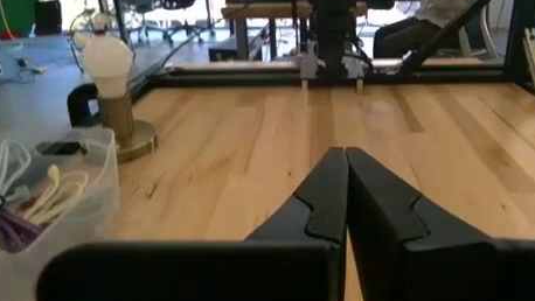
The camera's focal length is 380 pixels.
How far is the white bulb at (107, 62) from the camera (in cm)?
47.7
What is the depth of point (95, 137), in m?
0.39
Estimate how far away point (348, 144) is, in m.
0.52
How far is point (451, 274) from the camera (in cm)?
4.3
